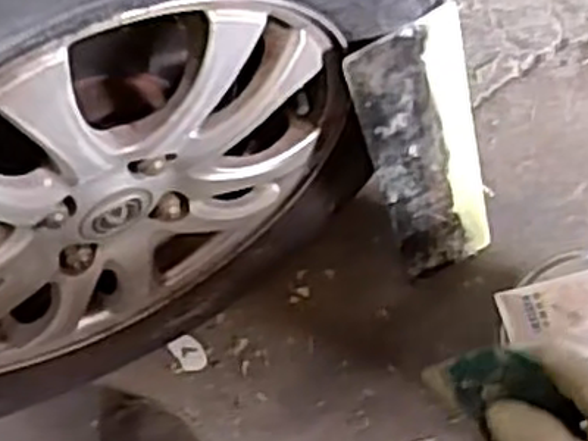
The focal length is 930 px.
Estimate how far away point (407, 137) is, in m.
0.750
